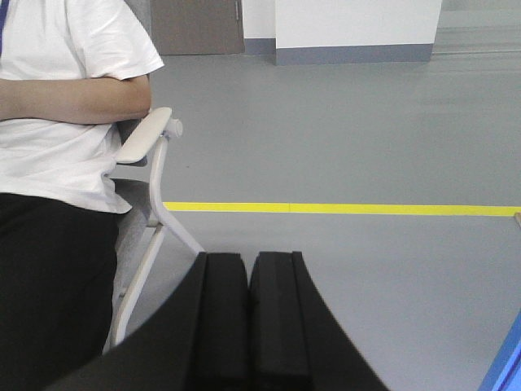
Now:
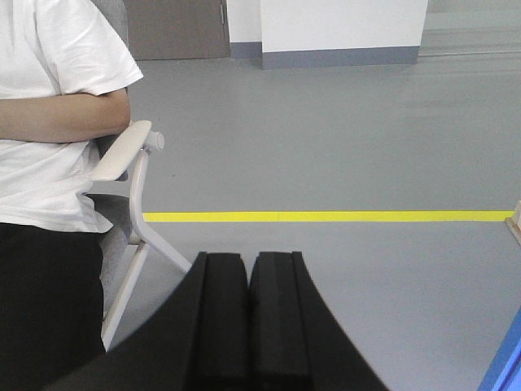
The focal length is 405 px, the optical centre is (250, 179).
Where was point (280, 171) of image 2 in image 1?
[291, 164]
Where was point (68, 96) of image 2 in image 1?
[94, 80]
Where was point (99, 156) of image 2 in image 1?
[121, 141]
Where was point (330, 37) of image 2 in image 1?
[343, 33]
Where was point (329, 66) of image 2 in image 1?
[342, 63]
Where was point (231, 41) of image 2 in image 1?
[245, 37]
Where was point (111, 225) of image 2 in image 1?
[130, 207]
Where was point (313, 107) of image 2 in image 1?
[325, 103]
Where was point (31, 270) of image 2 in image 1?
[60, 240]
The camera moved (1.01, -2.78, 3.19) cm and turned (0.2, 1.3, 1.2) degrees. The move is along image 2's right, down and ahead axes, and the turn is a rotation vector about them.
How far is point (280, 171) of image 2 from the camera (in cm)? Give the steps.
Match in image 1: (291, 164)
Lens distortion: small
With the camera's turn undone = (291, 164) rotated by (-0.2, -1.3, -1.2) degrees = (281, 165)
Disparity in y = 165 - 171 = -6 px, too small to triangulate
Estimated depth ≈ 175.1 cm
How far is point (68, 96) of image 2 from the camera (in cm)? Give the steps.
Match in image 1: (94, 80)
Lens distortion: small
With the camera's turn undone = (94, 80) rotated by (-0.2, -1.3, -1.2) degrees = (81, 84)
Disparity in x = 81 - 68 = 13 px
Pixels from centre = 81 - 250 = -169 px
Depth = (focal length × move right - pixels from centre × move ahead) / disparity = (405 × 1.01 - (-169) × 3.19) / 13 = (409.05 - (-539.11)) / 13 = 948.16 / 13 = 72.9 cm
